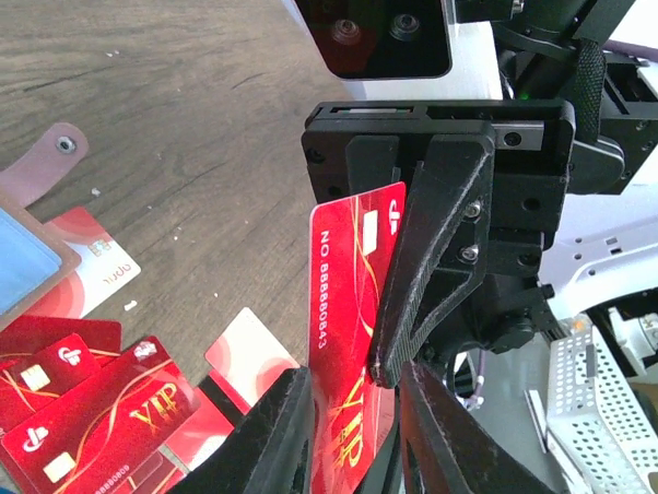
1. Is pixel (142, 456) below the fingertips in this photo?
Yes.
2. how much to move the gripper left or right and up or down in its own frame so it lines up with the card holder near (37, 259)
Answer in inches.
Left: 6.5in and down: 1.3in.
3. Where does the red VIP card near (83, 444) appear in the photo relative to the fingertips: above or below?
Below.
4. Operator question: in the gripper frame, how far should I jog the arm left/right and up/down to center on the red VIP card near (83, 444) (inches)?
Left: 5.3in and down: 4.4in.
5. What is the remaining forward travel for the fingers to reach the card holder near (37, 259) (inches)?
4.9in.
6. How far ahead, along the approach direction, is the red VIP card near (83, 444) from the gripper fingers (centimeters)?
7.5cm.
